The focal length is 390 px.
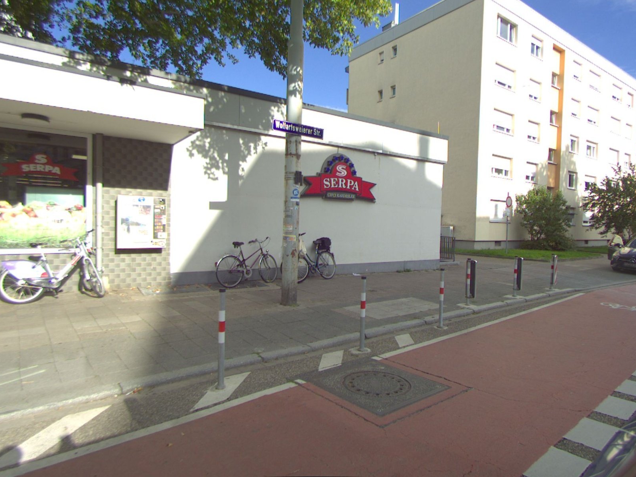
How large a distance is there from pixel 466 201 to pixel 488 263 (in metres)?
8.66

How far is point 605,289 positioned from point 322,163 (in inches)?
331

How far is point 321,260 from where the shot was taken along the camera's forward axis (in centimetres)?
1082

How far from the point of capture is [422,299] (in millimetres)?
8262

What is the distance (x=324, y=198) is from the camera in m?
10.8

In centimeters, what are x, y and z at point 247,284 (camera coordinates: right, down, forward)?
(-164, 104, 921)

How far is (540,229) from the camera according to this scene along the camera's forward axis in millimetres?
24923

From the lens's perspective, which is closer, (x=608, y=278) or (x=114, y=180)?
(x=114, y=180)

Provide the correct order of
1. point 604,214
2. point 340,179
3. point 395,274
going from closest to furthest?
point 340,179 < point 395,274 < point 604,214

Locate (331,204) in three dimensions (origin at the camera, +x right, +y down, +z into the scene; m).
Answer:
(0.37, -0.90, 10.92)

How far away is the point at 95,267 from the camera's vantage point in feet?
23.8

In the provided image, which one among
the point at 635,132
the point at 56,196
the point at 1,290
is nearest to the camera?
the point at 1,290

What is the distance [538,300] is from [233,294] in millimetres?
6760

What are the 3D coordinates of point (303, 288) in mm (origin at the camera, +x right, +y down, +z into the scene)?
(-314, 1082, 8835)

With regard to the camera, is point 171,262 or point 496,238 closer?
point 171,262

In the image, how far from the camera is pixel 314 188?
10421mm

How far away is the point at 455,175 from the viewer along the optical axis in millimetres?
24950

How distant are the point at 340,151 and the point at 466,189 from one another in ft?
52.0

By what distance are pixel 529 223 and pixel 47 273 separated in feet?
92.1

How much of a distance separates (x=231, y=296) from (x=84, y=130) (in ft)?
13.5

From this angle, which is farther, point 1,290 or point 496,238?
point 496,238

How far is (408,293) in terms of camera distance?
892 cm

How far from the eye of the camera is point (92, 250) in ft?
24.0
